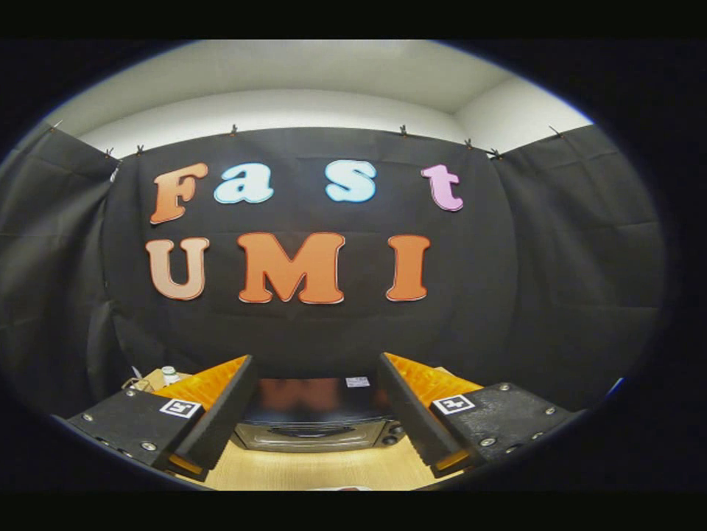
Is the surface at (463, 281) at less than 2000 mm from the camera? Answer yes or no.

Yes.

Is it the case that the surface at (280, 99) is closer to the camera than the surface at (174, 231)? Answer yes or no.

No.

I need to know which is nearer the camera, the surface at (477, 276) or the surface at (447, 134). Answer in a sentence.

In the comparison between the surface at (477, 276) and the surface at (447, 134), the closer to the camera is the surface at (477, 276).

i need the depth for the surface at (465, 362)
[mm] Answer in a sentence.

The z-distance from the camera to the surface at (465, 362) is 945 mm.

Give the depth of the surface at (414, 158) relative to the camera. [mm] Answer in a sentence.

Seen from the camera, the surface at (414, 158) lies at a depth of 960 mm.

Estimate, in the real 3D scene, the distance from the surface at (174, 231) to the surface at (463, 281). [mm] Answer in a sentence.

The vector from the surface at (174, 231) to the surface at (463, 281) has a length of 1253 mm.

